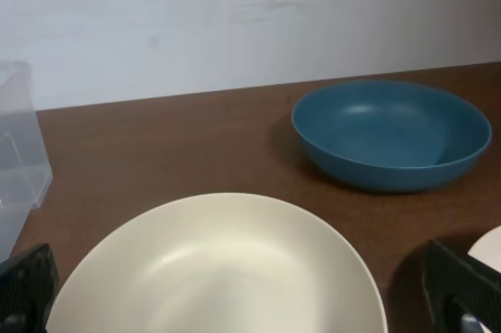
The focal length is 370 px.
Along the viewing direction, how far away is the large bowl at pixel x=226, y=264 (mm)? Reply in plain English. The range from the camera to the large bowl at pixel x=226, y=264 is 296 mm.
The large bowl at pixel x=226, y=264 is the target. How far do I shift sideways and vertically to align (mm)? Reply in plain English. Pointing the fingers straight at the large bowl at pixel x=226, y=264 calls for a shift of 5 mm to the left and 151 mm down.
